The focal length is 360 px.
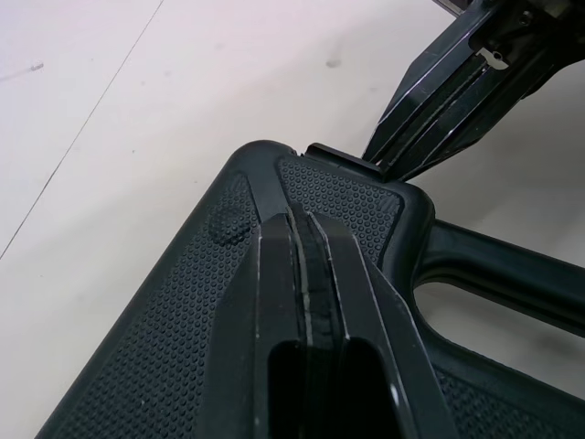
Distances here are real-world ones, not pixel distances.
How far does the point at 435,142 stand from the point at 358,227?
0.035 metres

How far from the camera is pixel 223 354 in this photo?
5.6 cm

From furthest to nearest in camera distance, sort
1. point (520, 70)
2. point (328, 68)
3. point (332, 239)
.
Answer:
point (328, 68)
point (520, 70)
point (332, 239)

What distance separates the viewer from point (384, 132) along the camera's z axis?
0.371 ft

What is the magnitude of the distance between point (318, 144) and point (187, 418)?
9.0 centimetres

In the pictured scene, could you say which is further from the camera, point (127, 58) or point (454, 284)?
point (127, 58)

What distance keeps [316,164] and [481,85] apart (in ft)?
0.179

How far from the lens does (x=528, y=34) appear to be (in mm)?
105

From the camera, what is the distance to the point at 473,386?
0.079m

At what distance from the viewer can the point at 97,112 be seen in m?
0.210

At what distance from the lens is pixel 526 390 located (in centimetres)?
7.8

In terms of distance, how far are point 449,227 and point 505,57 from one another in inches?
2.13

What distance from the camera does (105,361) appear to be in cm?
9.3

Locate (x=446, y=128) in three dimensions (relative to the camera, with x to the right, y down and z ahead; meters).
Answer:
(0.046, -0.027, 0.107)

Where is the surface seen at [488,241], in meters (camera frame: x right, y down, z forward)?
(0.058, 0.007, 0.105)

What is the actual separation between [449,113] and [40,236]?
188 mm

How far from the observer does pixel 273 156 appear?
11.8 centimetres

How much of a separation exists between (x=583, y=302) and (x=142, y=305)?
0.119 metres

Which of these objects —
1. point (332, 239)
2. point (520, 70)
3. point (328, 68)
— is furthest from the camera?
point (328, 68)

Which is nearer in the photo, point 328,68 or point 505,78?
point 505,78

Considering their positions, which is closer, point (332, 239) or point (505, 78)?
point (332, 239)

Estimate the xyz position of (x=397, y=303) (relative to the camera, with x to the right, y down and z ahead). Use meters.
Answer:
(0.019, 0.015, 0.064)

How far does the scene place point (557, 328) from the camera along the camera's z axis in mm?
113
